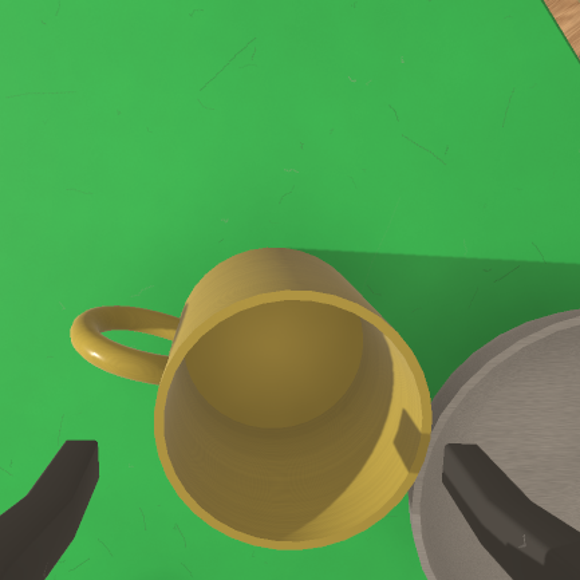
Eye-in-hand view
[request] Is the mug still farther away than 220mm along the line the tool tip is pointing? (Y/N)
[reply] N
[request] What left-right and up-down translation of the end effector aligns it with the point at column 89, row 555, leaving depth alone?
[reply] Adjust 80mm to the left and 109mm down.
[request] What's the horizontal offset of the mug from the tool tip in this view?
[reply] That's 9mm to the right.
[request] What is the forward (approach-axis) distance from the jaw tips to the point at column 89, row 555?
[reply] Approx. 109mm.
